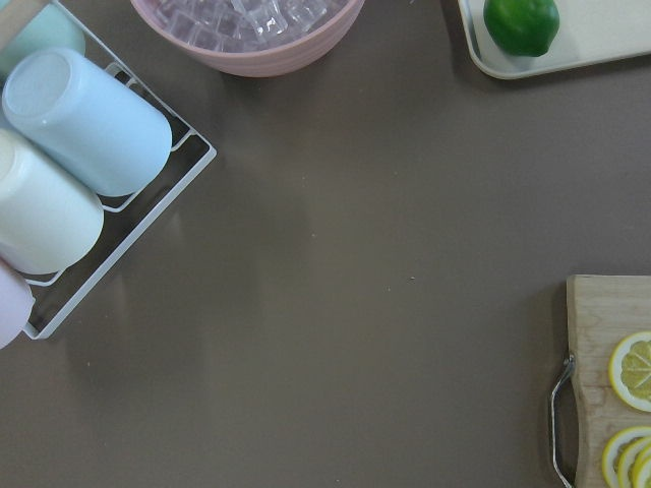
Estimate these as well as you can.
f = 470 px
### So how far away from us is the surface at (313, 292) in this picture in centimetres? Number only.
40.2

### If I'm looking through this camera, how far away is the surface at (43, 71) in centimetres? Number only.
27.0

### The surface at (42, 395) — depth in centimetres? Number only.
41.0

